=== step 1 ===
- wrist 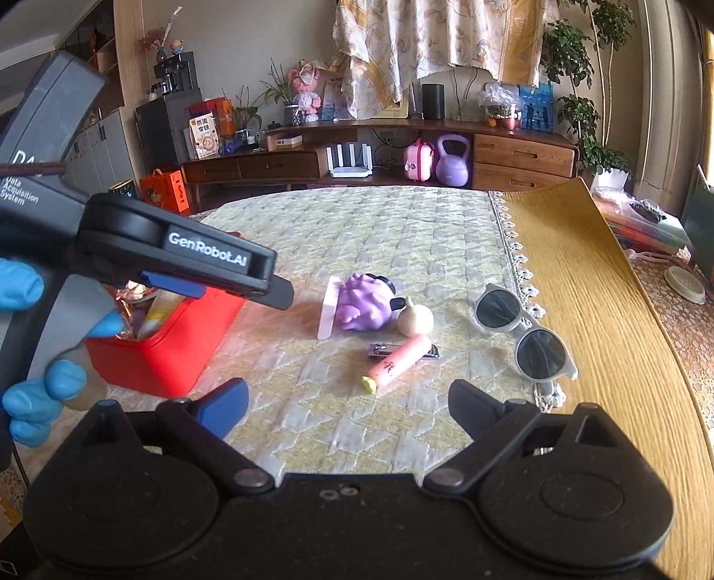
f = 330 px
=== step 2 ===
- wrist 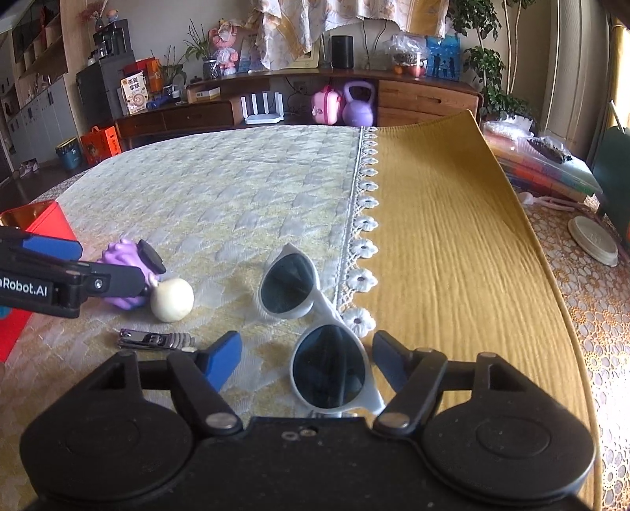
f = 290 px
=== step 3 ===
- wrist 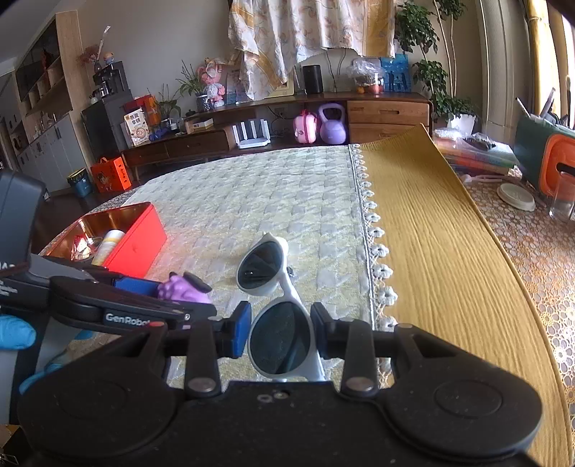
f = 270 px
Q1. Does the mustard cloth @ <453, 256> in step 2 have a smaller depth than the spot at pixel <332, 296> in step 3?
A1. Yep.

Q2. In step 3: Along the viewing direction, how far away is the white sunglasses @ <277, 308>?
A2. 13.5 cm.

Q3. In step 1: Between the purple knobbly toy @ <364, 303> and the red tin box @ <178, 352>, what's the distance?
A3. 15.6 cm.

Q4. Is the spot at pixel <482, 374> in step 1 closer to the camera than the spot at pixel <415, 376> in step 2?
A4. Nope.

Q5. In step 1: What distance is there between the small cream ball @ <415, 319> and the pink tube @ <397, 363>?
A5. 4.7 cm.

